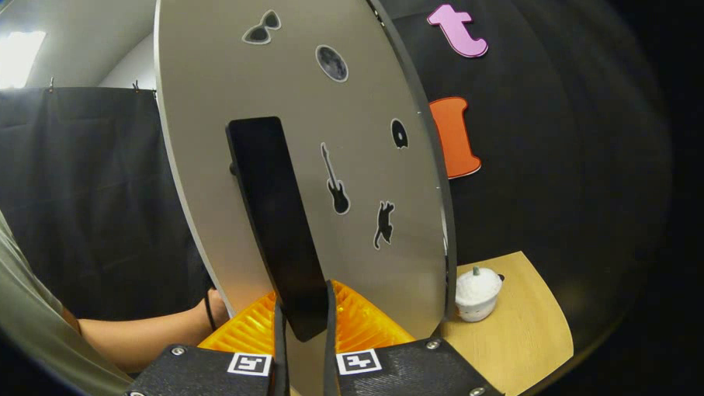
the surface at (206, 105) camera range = 10.7 centimeters
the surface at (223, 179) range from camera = 11.5 centimeters
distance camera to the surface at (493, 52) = 59.3 centimeters
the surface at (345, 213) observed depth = 17.6 centimeters
